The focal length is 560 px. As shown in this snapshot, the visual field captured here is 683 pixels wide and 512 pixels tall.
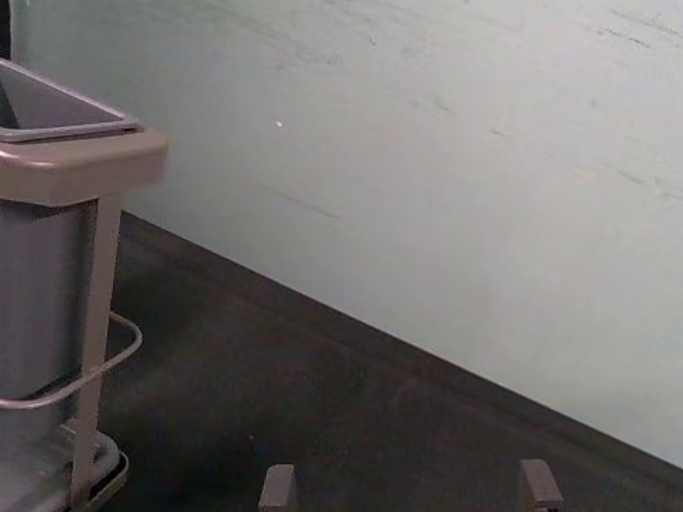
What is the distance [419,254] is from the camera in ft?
2.308

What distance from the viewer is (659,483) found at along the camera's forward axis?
34.9cm

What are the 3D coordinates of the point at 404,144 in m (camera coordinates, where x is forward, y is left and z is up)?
(0.668, -0.076, 0.133)

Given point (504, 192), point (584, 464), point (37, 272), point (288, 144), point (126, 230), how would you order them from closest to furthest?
point (37, 272) < point (584, 464) < point (126, 230) < point (504, 192) < point (288, 144)

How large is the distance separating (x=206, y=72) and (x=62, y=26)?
23.0cm

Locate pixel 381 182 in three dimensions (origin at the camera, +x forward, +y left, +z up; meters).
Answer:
(0.692, -0.051, 0.091)

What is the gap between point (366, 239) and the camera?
0.724 m

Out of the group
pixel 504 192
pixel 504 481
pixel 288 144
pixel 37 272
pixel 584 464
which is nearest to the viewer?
pixel 37 272

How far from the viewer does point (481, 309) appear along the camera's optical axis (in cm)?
69.6

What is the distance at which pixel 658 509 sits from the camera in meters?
0.329

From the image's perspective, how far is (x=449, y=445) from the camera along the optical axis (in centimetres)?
33.2

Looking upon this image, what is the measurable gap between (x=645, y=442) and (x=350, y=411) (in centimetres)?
52.2

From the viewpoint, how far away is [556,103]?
59.3 centimetres

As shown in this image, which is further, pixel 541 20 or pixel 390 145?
pixel 390 145

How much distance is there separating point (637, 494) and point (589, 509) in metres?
0.045

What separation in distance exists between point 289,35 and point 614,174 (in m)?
0.407

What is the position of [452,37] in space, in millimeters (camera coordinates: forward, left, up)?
(612, -122, 240)

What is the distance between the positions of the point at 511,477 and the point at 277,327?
0.596 feet

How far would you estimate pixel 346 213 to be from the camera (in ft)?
2.369

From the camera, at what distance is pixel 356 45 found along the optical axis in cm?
65.3

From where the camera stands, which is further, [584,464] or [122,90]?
[122,90]

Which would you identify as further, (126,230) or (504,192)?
(504,192)

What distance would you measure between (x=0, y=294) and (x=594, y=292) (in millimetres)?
619
